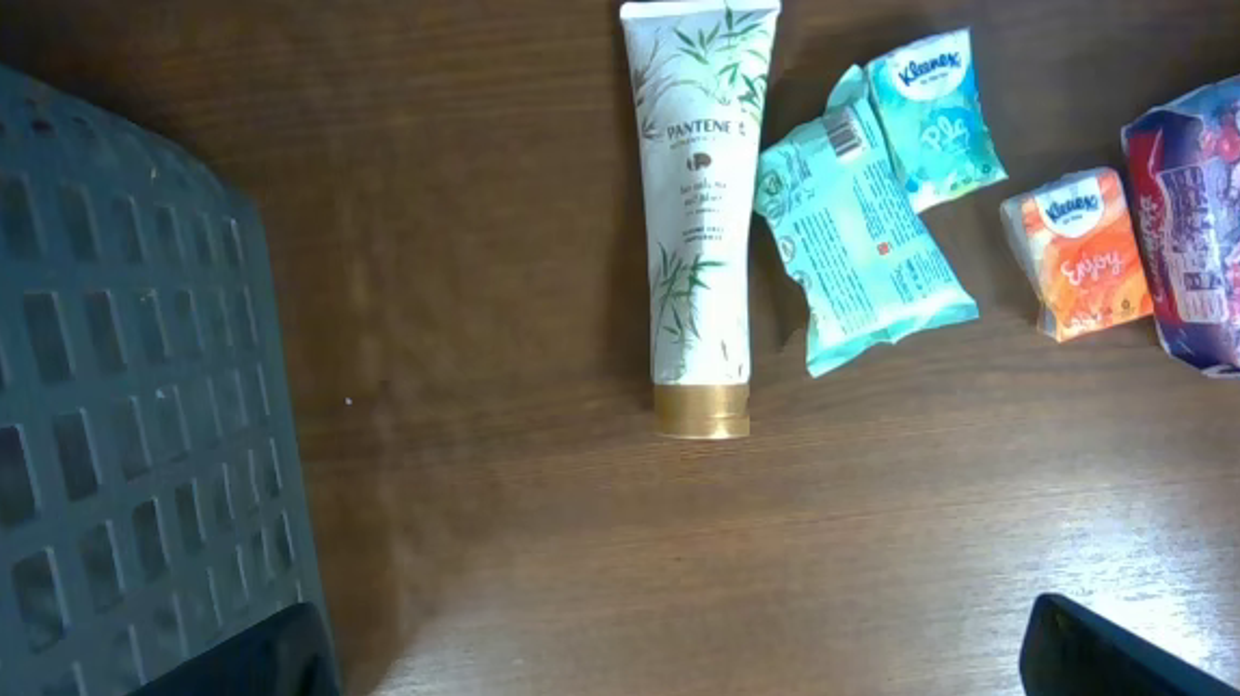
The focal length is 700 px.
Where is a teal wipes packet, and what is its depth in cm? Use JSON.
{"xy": [865, 262], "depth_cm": 32.8}
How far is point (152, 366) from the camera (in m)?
0.25
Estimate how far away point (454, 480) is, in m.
0.38
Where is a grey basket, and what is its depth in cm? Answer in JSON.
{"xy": [150, 526], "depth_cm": 24.2}
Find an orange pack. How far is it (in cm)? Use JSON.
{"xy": [1066, 219], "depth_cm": 33.7}
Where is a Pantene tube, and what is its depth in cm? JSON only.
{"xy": [696, 39], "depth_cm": 32.9}
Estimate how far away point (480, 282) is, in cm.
36.8
